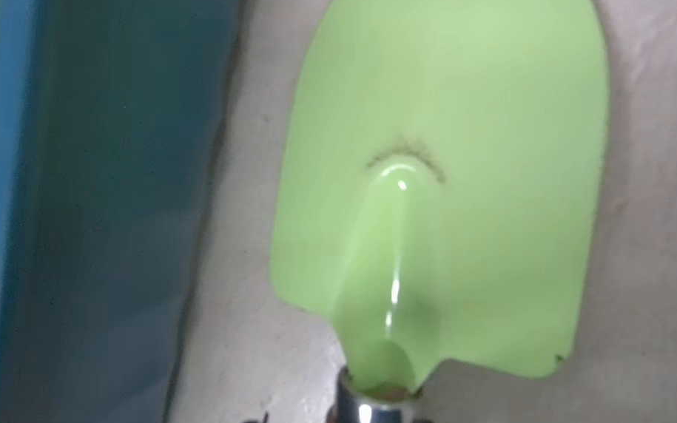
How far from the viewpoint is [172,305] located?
5.24 inches

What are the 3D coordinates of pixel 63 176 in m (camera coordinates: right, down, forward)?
(-0.045, -0.006, 0.081)

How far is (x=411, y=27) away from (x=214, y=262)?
0.083 meters

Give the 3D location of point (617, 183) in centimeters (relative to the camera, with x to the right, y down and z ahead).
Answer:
(5.6, -0.6, 10.0)

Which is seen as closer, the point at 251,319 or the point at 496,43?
the point at 496,43

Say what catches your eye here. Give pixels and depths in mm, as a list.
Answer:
- pale green shovel (442, 134): 103 mm

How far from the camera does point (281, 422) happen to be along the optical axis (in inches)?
5.60

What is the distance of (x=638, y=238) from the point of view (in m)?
0.100

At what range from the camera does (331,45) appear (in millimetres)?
119

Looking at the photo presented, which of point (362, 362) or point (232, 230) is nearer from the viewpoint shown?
point (362, 362)

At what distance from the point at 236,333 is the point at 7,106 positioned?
92mm

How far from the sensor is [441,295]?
0.105 m

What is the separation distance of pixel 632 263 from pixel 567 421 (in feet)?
0.114

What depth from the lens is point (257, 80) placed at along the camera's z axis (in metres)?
0.135

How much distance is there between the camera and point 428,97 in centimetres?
10.5

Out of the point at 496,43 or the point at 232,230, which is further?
the point at 232,230

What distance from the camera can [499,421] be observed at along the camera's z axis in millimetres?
117

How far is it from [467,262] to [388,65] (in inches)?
1.73
